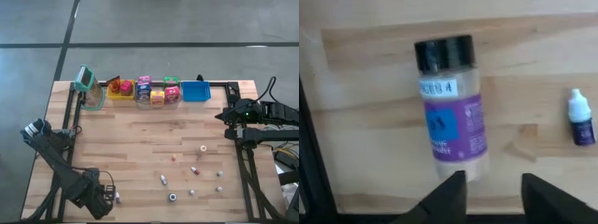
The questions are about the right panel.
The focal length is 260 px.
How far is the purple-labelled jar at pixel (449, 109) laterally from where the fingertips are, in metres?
Left by 0.026 m

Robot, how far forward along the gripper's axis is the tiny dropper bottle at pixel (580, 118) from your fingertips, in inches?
Around 4.3 in

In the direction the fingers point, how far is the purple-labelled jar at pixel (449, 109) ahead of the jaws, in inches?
Around 3.4 in

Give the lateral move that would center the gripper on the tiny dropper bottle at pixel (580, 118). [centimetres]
Right by 8.0 cm

